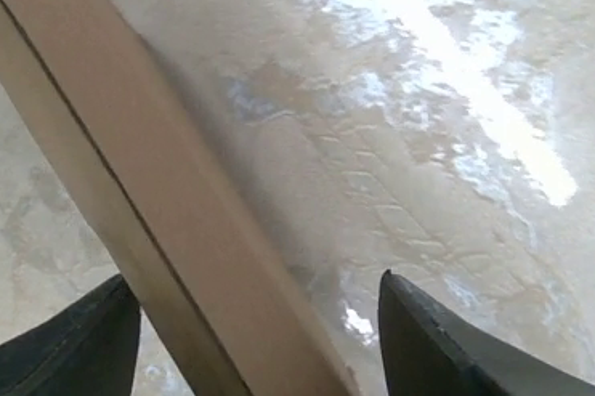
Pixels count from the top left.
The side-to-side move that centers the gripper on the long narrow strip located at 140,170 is 0.022 m left.
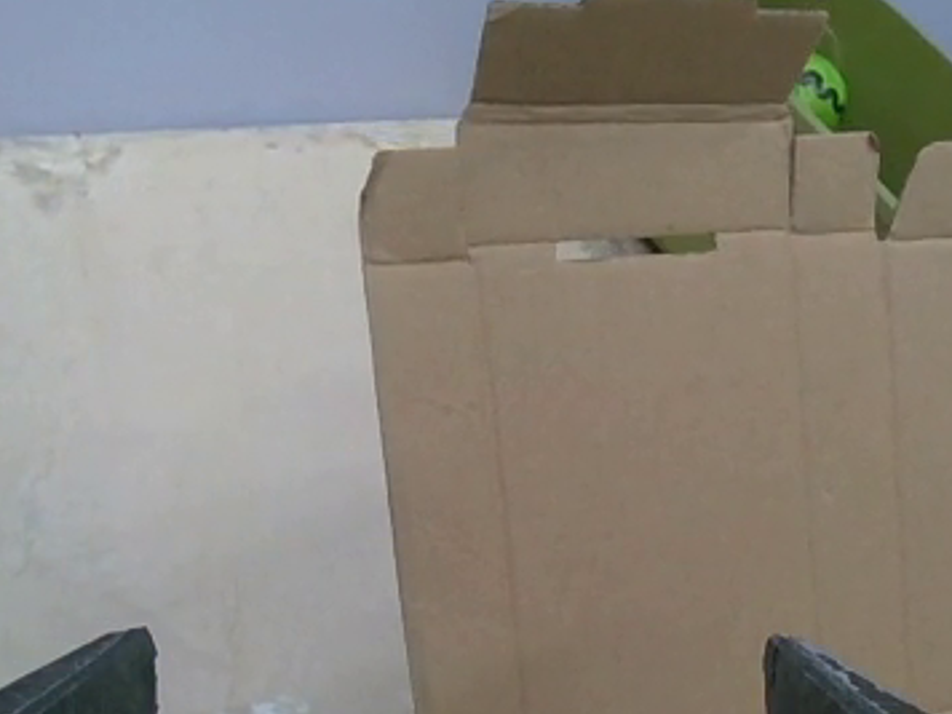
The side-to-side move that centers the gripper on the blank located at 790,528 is 0.074 m right.
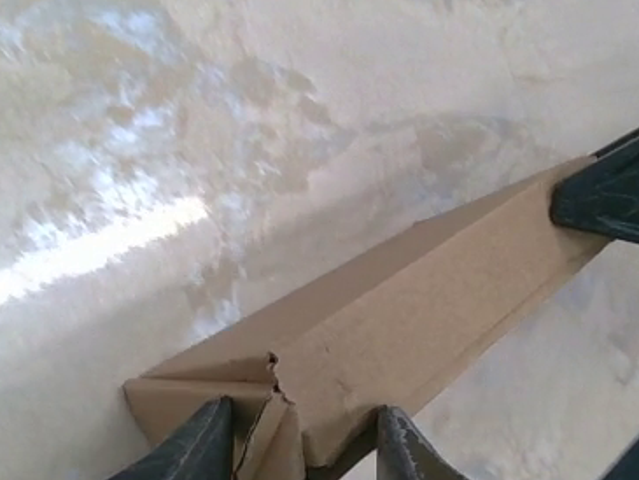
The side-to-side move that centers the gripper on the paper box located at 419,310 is 0.026 m right.
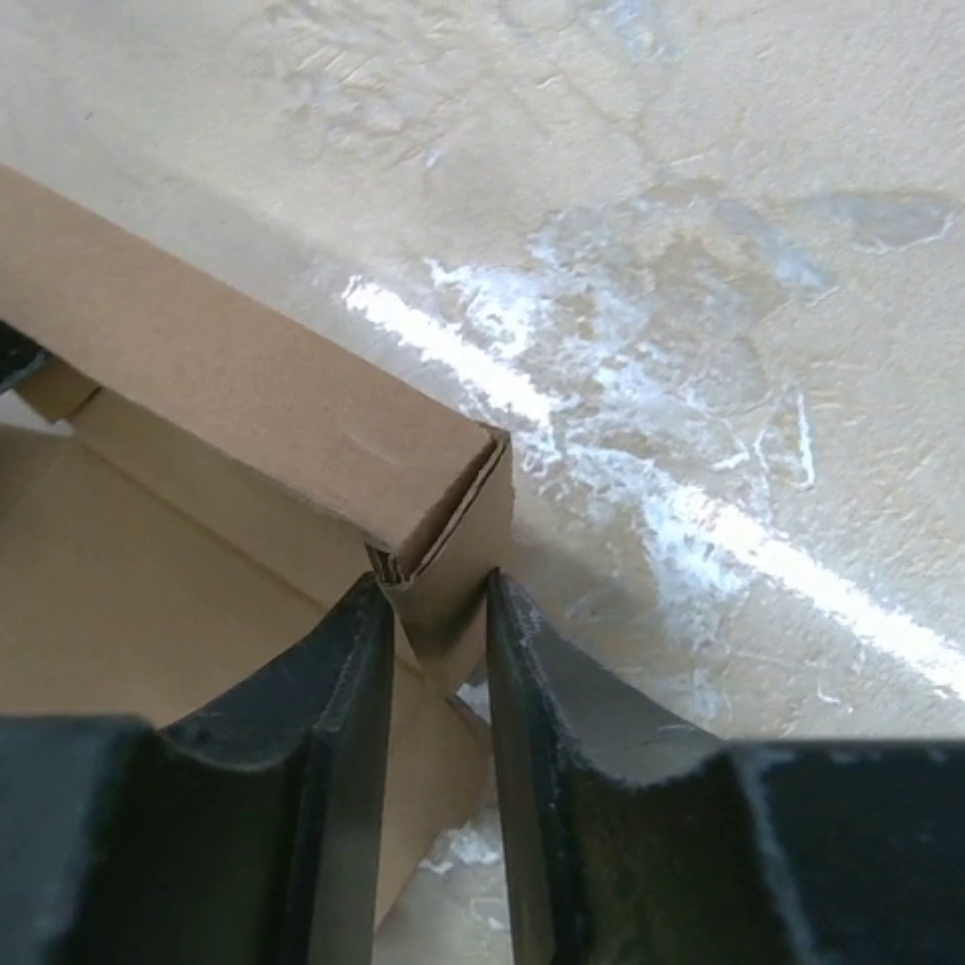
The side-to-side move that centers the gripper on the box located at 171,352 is 0.041 m left.
